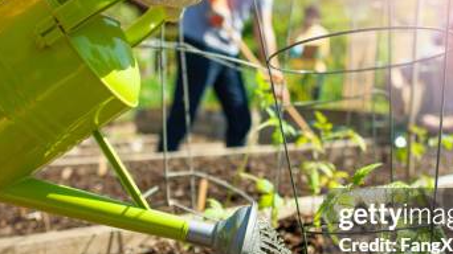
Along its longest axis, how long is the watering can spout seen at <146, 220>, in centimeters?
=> about 28cm
